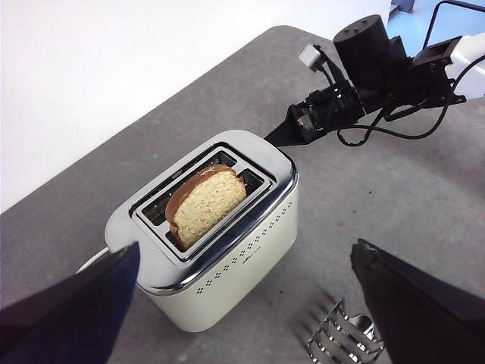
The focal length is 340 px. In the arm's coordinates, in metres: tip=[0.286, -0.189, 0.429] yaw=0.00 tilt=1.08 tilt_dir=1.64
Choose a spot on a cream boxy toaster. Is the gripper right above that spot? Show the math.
Cream boxy toaster: pixel (195, 283)
Going straight down, the gripper lands: below the image
Error right in the image ≈ -0.092 m
Error up in the image ≈ 0.103 m
Image right, in the arm's axes = (cos(yaw), sin(yaw)) = (cos(0.00), sin(0.00)) = (1.000, 0.000)
Image up, in the arm's axes = (-sin(yaw), cos(yaw)) = (0.000, 1.000)
Move = error right × image right + error up × image up = -0.092 × (1.000, 0.000) + 0.103 × (0.000, 1.000) = (-0.092, 0.103) m
Goal = tip + move = (0.286, -0.189) + (-0.092, 0.103) = (0.194, -0.086) m
Distance to move = √((-0.092)² + 0.103²) = 0.138 m
Lined up (within 0.02 m)? 0.138 ≥ 0.02, so no
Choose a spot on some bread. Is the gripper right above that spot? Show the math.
Bread: pixel (214, 191)
Going straight down, the gripper lands: below the image
Error right in the image ≈ -0.067 m
Error up in the image ≈ 0.197 m
Image right, in the arm's axes = (cos(yaw), sin(yaw)) = (cos(0.00), sin(0.00)) = (1.000, 0.000)
Image up, in the arm's axes = (-sin(yaw), cos(yaw)) = (0.000, 1.000)
Move = error right × image right + error up × image up = -0.067 × (1.000, 0.000) + 0.197 × (0.000, 1.000) = (-0.067, 0.197) m
Goal = tip + move = (0.286, -0.189) + (-0.067, 0.197) = (0.219, 0.008) m
Distance to move = √((-0.067)² + 0.197²) = 0.208 m
Lined up (within 0.02 m)? 0.208 ≥ 0.02, so no
